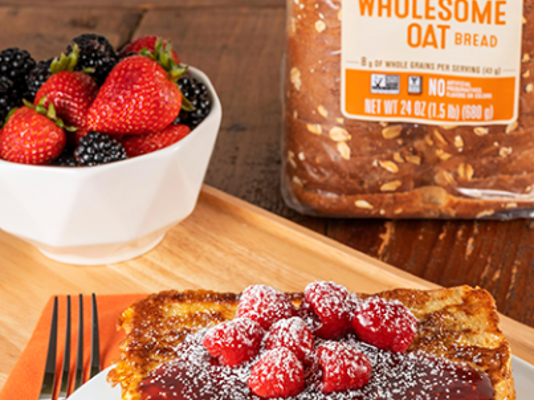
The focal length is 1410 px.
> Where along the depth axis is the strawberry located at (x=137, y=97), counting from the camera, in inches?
It's 23.2 in away.
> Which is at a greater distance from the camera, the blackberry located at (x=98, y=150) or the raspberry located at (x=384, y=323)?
That would be the blackberry.
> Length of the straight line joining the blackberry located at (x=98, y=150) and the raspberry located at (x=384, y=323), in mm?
~166 mm
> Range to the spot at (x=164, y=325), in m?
Approximately 0.512 m.
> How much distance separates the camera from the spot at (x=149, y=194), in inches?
The camera is 23.9 in from the spot at (x=149, y=194).
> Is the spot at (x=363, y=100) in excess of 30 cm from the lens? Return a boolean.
True
